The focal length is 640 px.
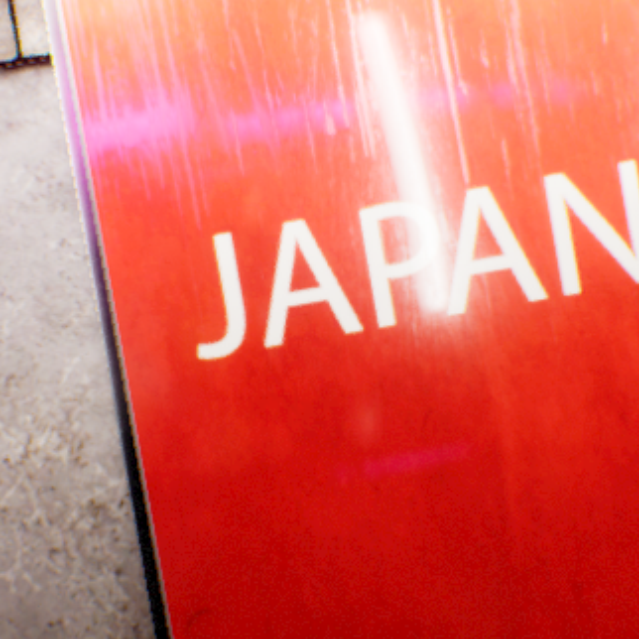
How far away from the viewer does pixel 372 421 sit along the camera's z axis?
2.51 metres

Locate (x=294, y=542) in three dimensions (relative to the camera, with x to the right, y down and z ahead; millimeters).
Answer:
(-103, 878, 2539)

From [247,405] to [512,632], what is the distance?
137cm

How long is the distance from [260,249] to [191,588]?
1.37 meters

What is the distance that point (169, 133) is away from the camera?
246 centimetres

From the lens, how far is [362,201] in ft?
8.10

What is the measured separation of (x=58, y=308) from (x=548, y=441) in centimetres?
237

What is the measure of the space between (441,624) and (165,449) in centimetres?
128

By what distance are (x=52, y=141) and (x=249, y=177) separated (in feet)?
4.25

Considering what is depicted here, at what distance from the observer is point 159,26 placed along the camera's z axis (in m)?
2.43

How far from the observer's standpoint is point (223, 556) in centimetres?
254

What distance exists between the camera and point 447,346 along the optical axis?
8.19ft

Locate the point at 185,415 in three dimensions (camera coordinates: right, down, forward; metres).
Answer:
(-0.53, 0.38, 2.51)

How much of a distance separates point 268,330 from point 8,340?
1542 mm

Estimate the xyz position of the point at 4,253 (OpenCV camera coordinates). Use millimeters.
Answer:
(-1596, -340, 3157)

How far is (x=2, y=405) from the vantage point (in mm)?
3205

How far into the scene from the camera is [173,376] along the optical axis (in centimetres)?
251

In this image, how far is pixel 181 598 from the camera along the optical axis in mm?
2551
